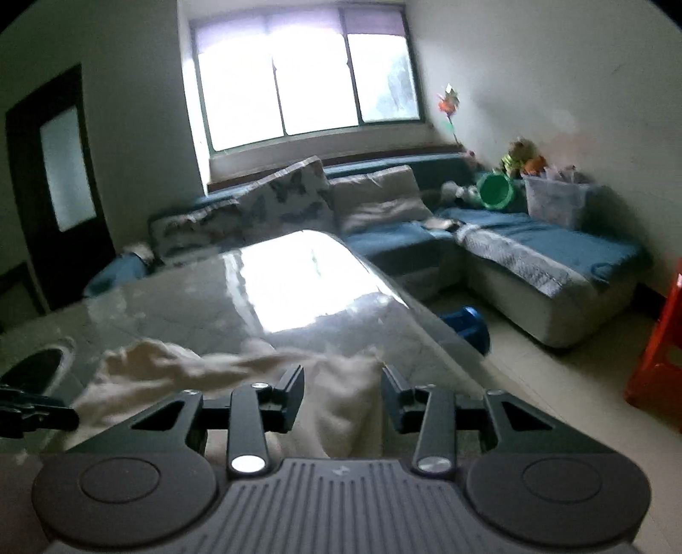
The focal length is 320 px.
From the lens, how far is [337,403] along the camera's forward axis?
0.185 meters

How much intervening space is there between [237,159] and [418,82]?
1.879m

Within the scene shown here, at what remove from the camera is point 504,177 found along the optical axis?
5.464ft

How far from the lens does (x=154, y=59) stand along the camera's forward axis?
1389mm

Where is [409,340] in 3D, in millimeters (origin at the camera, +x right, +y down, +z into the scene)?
(60, 41, 285)

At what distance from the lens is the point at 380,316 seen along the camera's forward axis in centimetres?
33.0

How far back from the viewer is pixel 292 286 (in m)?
0.436

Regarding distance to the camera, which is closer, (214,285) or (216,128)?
(214,285)

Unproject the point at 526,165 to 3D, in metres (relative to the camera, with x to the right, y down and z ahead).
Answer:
(1.145, -0.819, 1.624)

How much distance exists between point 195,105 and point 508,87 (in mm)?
2279

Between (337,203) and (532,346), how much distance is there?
54.29 inches

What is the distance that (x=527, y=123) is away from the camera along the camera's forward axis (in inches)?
61.00

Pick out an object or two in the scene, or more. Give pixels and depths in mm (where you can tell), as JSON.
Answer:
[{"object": "red stool", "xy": [661, 350]}, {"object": "green bucket", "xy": [495, 192], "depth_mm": 1760}, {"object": "blue corner sofa", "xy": [533, 252], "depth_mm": 1152}]

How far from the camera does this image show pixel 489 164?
207.9 cm

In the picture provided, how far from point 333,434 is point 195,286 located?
42.3 cm

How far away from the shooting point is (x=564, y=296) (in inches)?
37.35

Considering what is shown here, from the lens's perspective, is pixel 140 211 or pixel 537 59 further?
pixel 140 211

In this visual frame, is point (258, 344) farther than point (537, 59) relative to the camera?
No
